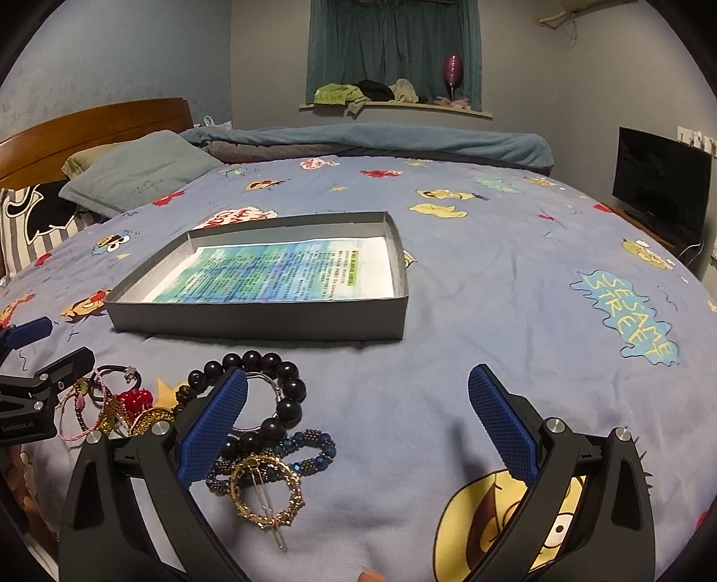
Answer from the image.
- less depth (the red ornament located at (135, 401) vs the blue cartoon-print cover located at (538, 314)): the red ornament
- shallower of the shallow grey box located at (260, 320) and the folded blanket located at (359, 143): the shallow grey box
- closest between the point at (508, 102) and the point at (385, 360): the point at (385, 360)
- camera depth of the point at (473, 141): 38.4 inches
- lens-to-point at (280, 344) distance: 7.6 inches
